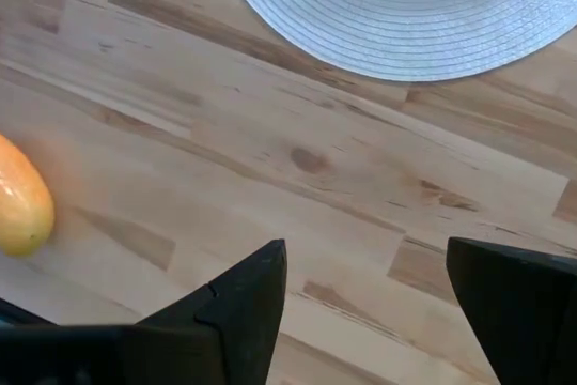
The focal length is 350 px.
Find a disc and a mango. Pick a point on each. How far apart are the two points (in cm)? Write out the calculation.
Disc: at (426, 31), depth ≈ 27.5 cm
Mango: at (14, 205), depth ≈ 29.5 cm
Gap in the image plane ≈ 37.6 cm
Depth gap = 29.5 − 27.5 = 2.0 cm
Total distance = √(gap in the image plane² + depth gap²) = √(37.6² + 2.0²) = 37.7 cm
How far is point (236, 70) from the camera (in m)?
0.300
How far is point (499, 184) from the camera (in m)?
0.279
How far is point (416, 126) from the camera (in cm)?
28.4
